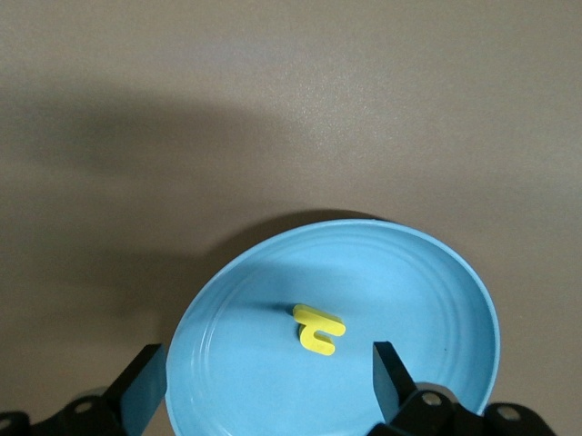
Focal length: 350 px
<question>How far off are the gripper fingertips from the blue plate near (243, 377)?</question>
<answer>From the fingertips, the distance to the blue plate comes to 65 mm.</answer>
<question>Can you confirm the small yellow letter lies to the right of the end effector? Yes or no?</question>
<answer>yes</answer>
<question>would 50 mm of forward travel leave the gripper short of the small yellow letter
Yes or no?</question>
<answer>no</answer>
